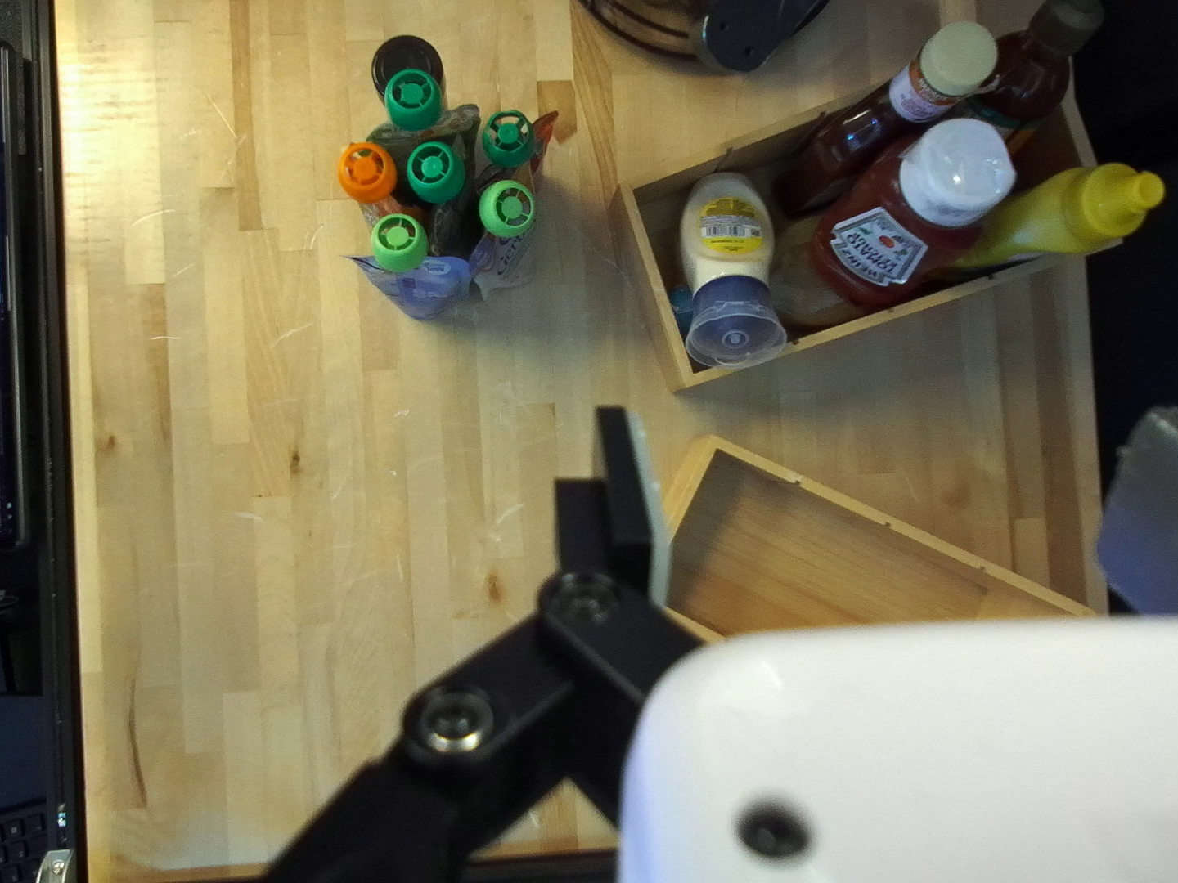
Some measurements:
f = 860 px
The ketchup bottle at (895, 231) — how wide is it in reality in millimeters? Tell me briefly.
71 mm
